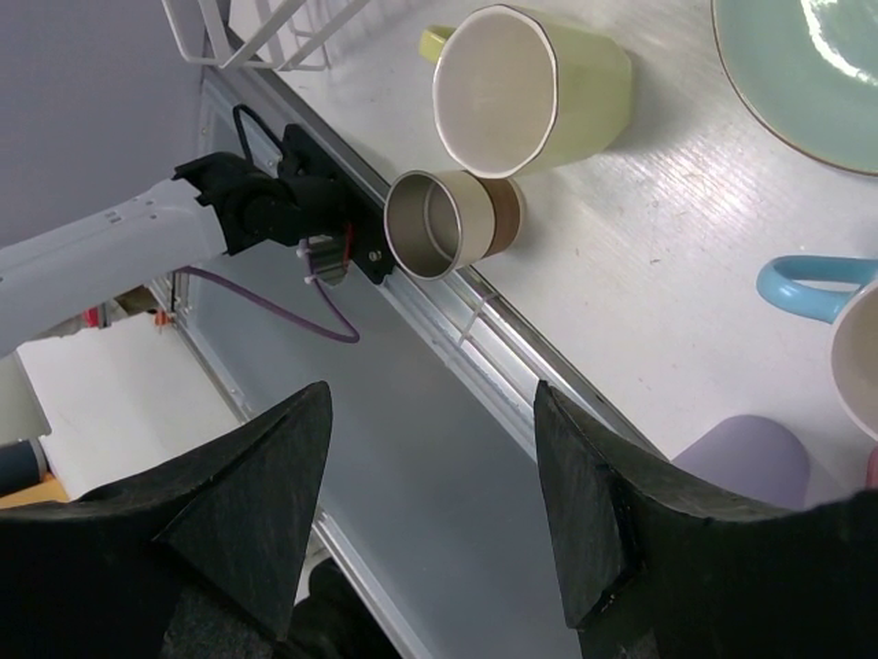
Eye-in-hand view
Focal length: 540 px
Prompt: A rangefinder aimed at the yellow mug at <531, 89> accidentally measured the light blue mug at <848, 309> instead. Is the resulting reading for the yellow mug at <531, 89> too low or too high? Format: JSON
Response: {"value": "too low"}

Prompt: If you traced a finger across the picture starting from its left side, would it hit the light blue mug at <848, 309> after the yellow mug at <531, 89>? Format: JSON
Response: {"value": "yes"}

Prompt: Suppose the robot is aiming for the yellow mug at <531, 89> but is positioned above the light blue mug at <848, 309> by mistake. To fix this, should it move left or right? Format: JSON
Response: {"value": "left"}

